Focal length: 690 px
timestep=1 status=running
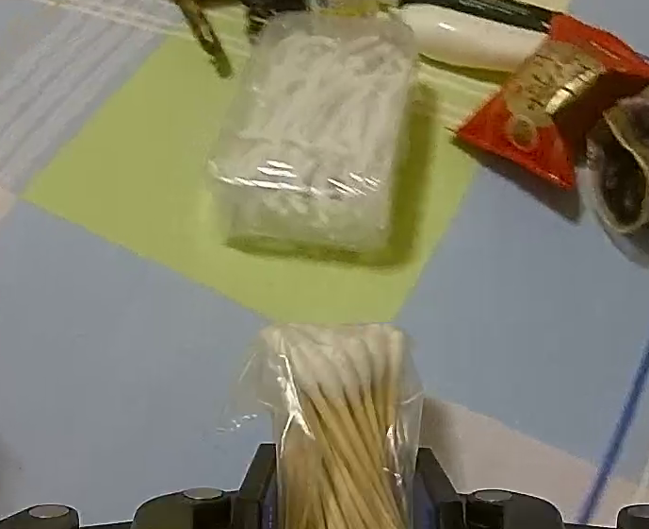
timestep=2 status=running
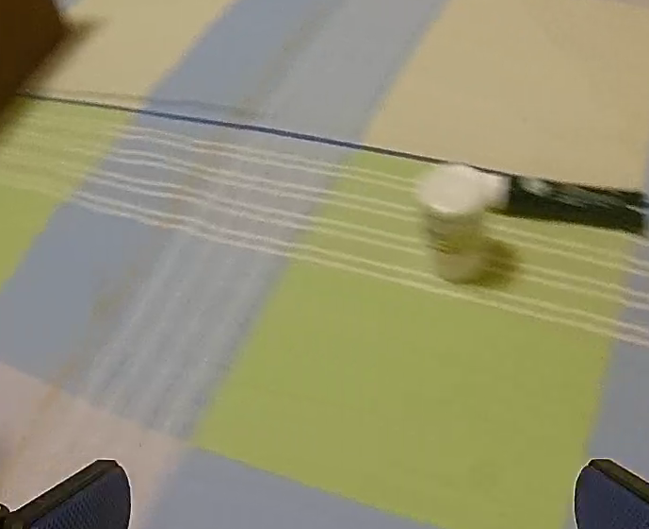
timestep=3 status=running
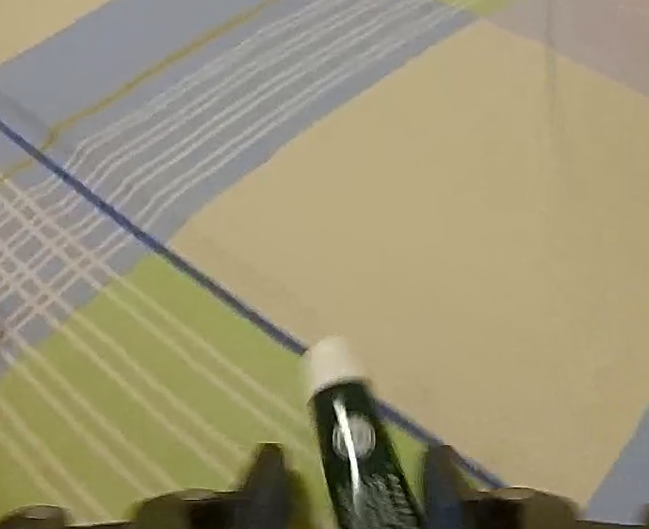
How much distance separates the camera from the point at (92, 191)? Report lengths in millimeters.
231 mm
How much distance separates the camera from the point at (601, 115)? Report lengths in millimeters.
243 mm
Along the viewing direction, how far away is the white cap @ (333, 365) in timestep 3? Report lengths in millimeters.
172 mm
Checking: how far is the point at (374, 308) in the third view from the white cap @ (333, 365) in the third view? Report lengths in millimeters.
29 mm
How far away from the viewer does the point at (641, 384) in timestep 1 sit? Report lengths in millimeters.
194 mm
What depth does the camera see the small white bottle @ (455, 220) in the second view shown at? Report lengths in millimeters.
266 mm
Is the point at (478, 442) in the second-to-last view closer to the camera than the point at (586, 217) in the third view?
nope
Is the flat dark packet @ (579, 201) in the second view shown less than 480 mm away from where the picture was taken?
yep
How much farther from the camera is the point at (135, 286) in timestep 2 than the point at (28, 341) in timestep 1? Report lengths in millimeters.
110 mm
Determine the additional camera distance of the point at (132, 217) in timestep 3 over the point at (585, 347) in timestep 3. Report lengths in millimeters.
40 mm
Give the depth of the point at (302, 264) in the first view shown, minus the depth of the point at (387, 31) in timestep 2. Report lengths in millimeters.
-191 mm
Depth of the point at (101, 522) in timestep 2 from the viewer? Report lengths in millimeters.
108 mm
